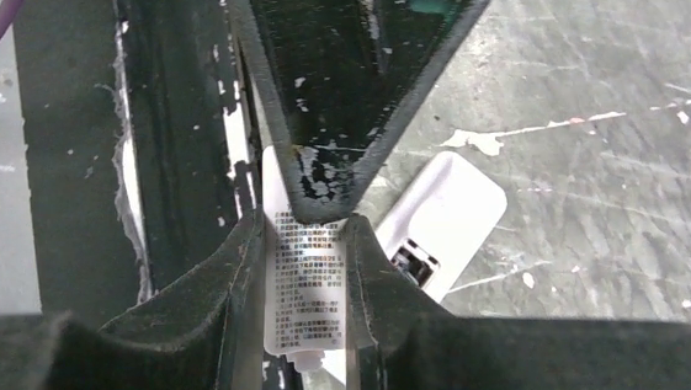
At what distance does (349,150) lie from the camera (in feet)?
0.354

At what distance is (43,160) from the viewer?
0.278 metres

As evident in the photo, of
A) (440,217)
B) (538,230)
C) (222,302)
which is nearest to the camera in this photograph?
(222,302)

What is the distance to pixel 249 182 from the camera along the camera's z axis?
29.4 centimetres

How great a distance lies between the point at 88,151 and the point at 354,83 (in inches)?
8.93

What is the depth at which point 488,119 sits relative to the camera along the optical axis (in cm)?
31.3

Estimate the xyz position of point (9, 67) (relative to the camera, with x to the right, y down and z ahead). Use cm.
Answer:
(-18.4, -7.0, 28.2)

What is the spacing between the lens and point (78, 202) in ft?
0.912

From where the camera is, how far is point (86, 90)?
0.931 feet

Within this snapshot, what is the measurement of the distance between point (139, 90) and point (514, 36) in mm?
222

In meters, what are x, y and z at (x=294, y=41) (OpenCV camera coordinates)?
(-0.010, -0.029, 0.099)

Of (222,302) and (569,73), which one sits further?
(569,73)

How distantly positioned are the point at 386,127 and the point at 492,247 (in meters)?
0.217

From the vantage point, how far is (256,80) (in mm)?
102

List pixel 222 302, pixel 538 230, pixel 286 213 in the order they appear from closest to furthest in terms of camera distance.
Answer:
pixel 222 302 < pixel 286 213 < pixel 538 230

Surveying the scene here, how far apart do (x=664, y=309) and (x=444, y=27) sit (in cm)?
28.7

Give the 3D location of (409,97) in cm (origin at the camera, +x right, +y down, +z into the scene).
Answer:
(1.2, -1.9, 10.3)

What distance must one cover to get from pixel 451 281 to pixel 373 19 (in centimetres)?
20.9

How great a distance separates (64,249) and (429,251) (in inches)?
7.44

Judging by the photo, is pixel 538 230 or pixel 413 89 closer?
pixel 413 89

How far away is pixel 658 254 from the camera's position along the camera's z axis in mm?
317

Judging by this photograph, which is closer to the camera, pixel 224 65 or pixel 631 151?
pixel 224 65

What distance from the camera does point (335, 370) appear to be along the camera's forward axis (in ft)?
0.940
